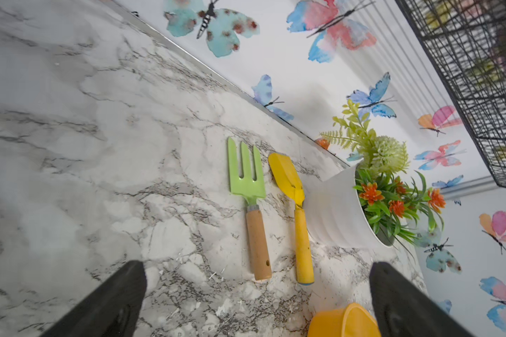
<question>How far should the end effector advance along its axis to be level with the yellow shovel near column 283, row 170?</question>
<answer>I'd say 0.279 meters.</answer>
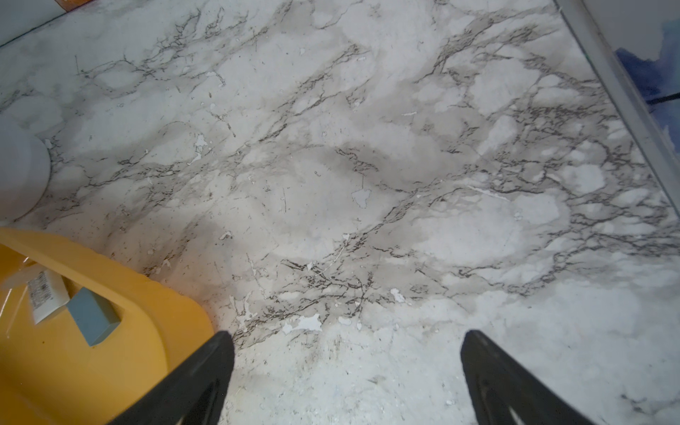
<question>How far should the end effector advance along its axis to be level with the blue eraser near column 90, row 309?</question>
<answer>I'd say 0.085 meters.</answer>
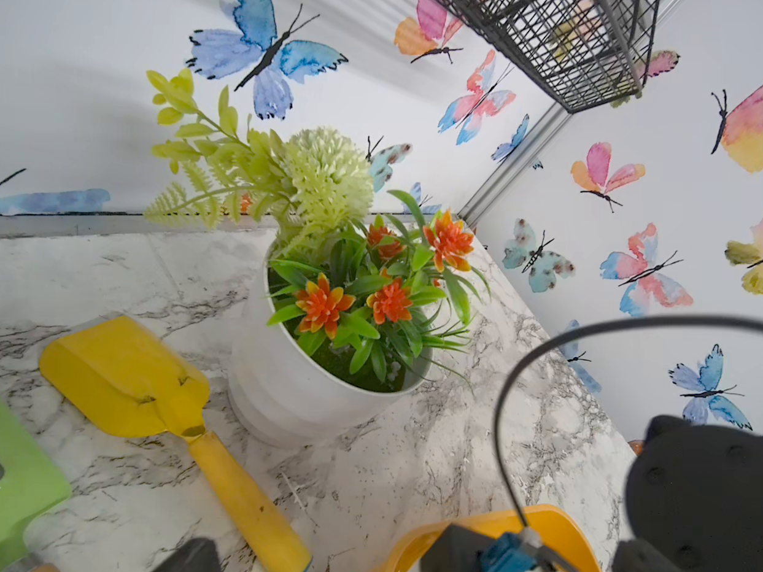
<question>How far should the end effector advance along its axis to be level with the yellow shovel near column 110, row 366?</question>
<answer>I'd say 0.150 meters.</answer>
